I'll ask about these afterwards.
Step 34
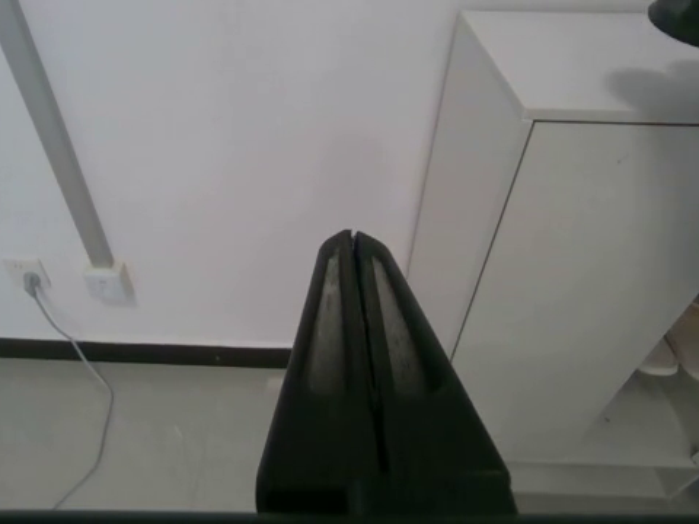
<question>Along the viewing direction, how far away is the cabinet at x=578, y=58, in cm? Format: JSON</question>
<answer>{"answer_cm": 50.3}</answer>
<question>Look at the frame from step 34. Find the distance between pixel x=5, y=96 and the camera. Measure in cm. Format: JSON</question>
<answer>{"answer_cm": 69.4}</answer>
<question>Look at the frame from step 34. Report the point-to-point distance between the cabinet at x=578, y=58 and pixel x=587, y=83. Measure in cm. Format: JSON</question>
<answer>{"answer_cm": 6.5}</answer>
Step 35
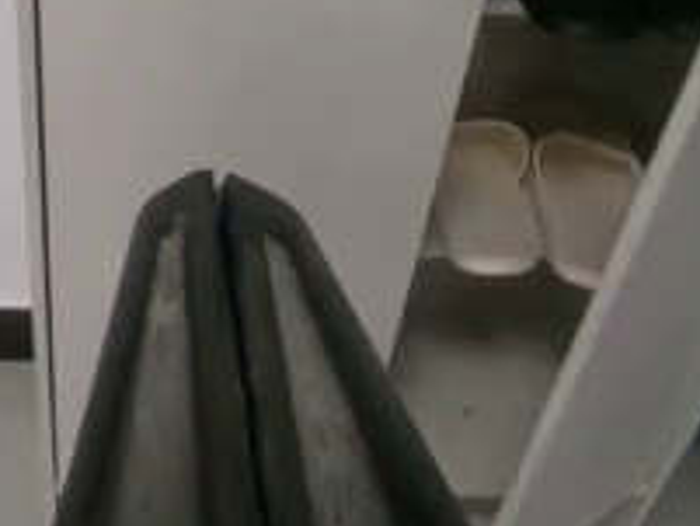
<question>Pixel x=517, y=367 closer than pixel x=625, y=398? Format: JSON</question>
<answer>{"answer": false}</answer>
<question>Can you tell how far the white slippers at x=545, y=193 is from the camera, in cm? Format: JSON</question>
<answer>{"answer_cm": 99.5}</answer>
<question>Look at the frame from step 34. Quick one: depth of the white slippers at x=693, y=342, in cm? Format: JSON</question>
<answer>{"answer_cm": 82.2}</answer>
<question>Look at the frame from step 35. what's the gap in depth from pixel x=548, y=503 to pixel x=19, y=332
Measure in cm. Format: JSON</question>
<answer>{"answer_cm": 29.2}</answer>
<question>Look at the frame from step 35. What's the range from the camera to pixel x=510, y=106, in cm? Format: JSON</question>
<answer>{"answer_cm": 107.5}</answer>
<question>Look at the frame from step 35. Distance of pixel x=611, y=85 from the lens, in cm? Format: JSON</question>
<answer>{"answer_cm": 110.2}</answer>
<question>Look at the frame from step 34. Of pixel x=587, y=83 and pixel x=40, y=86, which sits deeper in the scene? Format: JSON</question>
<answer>{"answer": "pixel x=40, y=86"}</answer>
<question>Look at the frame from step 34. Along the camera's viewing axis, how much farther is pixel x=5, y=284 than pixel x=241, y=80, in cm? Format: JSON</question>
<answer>{"answer_cm": 26.8}</answer>
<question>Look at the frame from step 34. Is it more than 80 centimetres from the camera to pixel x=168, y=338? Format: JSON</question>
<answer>{"answer": true}</answer>
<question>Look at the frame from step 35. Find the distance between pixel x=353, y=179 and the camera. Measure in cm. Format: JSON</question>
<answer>{"answer_cm": 78.7}</answer>
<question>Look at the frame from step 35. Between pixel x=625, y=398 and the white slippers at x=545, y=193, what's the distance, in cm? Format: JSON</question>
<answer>{"answer_cm": 19.0}</answer>
